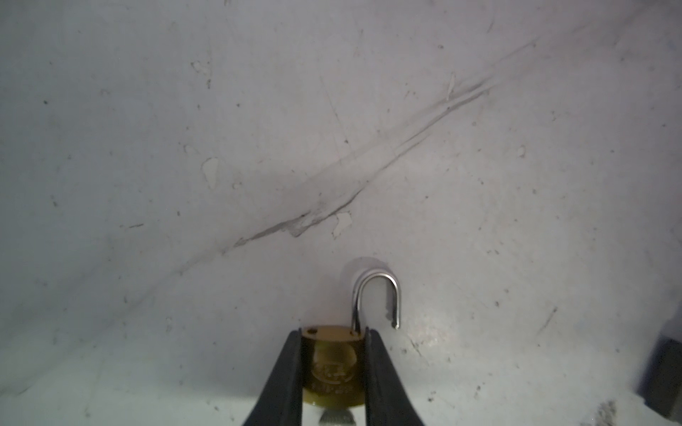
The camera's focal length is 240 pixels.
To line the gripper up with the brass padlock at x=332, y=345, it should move 0.000 m to the left and 0.006 m up.
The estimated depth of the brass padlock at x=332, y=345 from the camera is 0.089 m.
